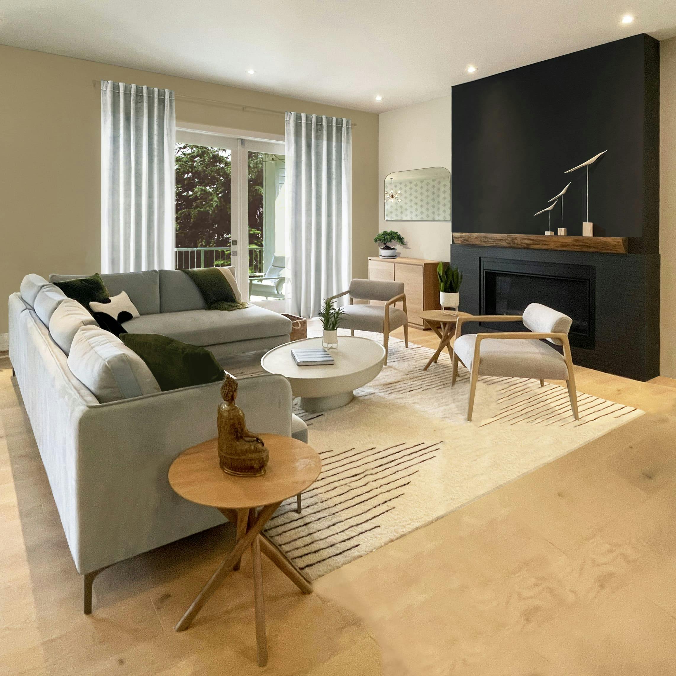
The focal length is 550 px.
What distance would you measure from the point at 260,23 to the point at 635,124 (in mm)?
2922

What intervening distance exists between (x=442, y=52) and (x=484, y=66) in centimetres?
60

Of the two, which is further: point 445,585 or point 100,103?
point 100,103

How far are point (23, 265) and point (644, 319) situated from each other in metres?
5.23

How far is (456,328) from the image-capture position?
3.88 m

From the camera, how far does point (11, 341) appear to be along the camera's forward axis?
3.99 meters

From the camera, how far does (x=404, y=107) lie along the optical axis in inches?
261

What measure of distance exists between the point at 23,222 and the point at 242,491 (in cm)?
442

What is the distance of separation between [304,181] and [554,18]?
320 centimetres

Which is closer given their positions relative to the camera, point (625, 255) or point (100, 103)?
point (625, 255)

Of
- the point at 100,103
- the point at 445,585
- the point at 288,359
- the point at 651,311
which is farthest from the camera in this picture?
the point at 100,103

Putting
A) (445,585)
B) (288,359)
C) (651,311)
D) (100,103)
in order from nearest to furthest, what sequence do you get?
(445,585) < (288,359) < (651,311) < (100,103)

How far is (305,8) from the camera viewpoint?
372 centimetres

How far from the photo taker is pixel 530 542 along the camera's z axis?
2.12m

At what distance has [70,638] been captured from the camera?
1.61m

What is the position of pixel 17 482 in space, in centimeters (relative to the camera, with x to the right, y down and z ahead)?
(-153, 69, 260)

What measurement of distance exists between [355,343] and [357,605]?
7.78ft

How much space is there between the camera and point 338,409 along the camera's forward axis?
3.57 meters

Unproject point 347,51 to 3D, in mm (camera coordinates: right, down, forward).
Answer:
(84, -2414, 4609)

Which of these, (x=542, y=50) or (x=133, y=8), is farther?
(x=542, y=50)

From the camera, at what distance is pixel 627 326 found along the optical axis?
430 cm

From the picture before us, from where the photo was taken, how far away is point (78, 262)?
513 centimetres

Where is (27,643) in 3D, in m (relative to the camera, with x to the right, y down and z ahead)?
(-0.90, 0.89, 1.59)
